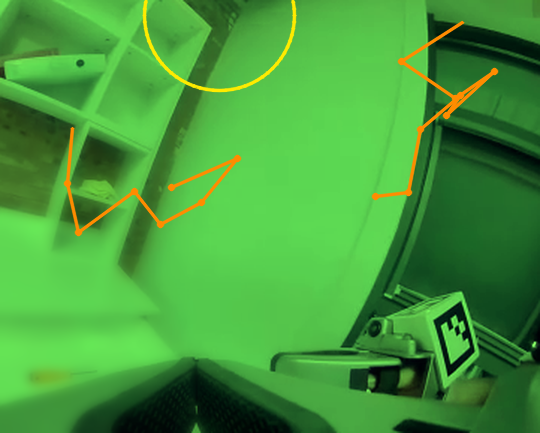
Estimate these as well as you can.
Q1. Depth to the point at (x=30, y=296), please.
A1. About 317 mm.

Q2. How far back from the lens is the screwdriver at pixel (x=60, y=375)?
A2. Looks like 274 mm.

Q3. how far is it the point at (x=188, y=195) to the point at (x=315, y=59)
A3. Best guess: 901 mm.

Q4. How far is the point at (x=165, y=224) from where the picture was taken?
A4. Depth: 1159 mm.

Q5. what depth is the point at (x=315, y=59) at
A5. About 996 mm from the camera.

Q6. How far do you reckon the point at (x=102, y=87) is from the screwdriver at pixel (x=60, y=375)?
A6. Roughly 884 mm in a straight line.

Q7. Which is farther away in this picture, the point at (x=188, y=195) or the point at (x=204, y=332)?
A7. That's the point at (x=188, y=195).

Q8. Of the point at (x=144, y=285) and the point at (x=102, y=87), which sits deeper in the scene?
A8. I'd go with the point at (x=144, y=285).

